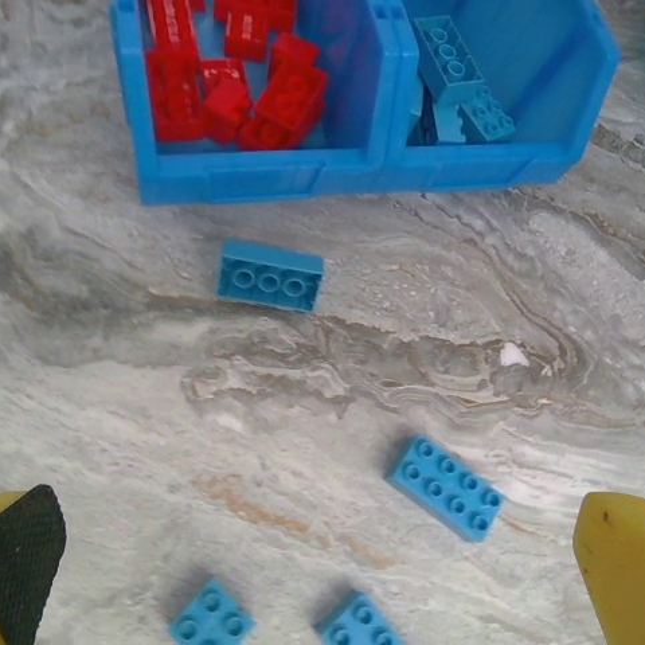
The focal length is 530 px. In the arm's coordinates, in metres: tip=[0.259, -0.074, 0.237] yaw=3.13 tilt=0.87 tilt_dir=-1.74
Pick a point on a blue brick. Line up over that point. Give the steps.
Blue brick: at (426, 473)
Where the gripper would land: (239, 541)
Gap right in the image ≈ 0.107 m
Gap up in the image ≈ 0.038 m
Image right, in the arm's axes = (cos(yaw), sin(yaw)) = (cos(3.13), sin(3.13)) = (-1.000, 0.012)
Image up, in the arm's axes = (-sin(yaw), cos(yaw)) = (-0.012, -1.000)
Move = gap right · image right + gap up · image up = 0.107 · (-1.000, 0.012) + 0.038 · (-0.012, -1.000) = (-0.107, -0.037) m
Goal = tip + move = (0.259, -0.074) + (-0.107, -0.037) = (0.152, -0.111) m
Length of the move = √((-0.107)² + (-0.037)²) = 0.113 m
Lined up before the move (within 0.02 m)? 0.113 ≥ 0.02, so no
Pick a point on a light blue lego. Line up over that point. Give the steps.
Light blue lego: at (280, 278)
Where the gripper would land: (239, 541)
Gap right in the image ≈ 0.015 m
Gap up in the image ≈ 0.153 m
Image right, in the arm's axes = (cos(yaw), sin(yaw)) = (cos(3.13), sin(3.13)) = (-1.000, 0.012)
Image up, in the arm's axes = (-sin(yaw), cos(yaw)) = (-0.012, -1.000)
Move = gap right · image right + gap up · image up = 0.015 · (-1.000, 0.012) + 0.153 · (-0.012, -1.000) = (-0.017, -0.153) m
Goal = tip + move = (0.259, -0.074) + (-0.017, -0.153) = (0.242, -0.227) m
Length of the move = √((-0.017)² + (-0.153)²) = 0.154 m
Lined up before the move (within 0.02 m)? 0.154 ≥ 0.02, so no
